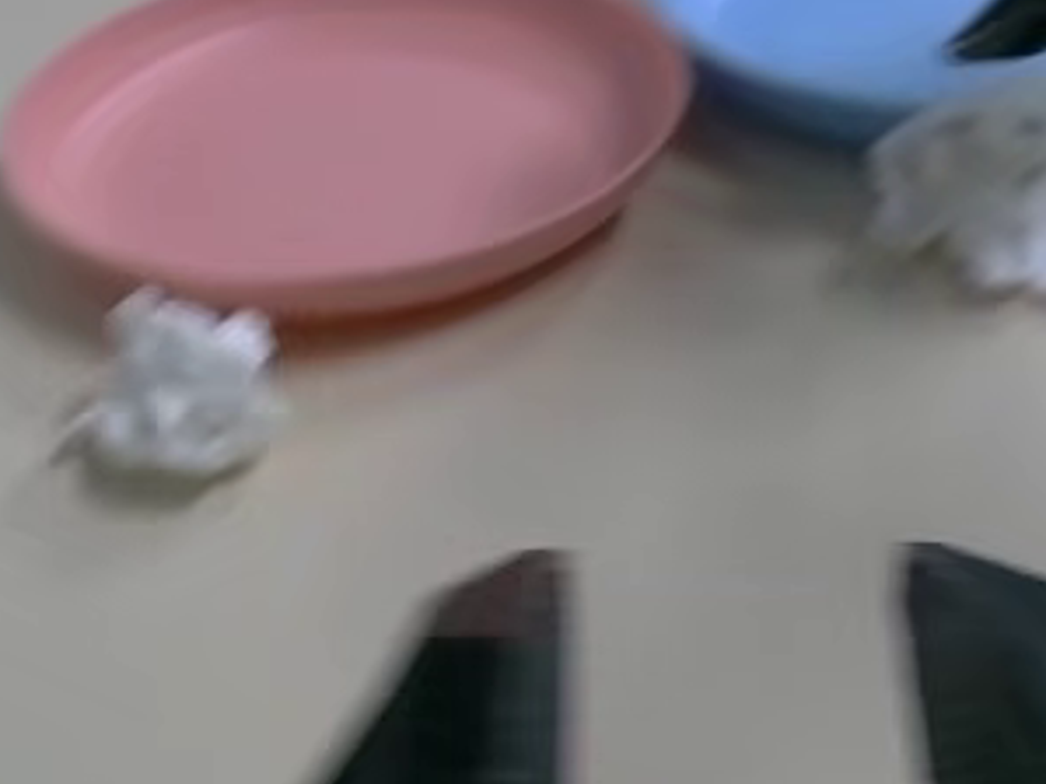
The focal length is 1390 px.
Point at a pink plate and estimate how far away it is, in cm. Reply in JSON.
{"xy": [351, 134], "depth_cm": 40.5}
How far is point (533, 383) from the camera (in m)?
0.323
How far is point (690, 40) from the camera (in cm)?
40.0
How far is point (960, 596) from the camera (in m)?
0.087
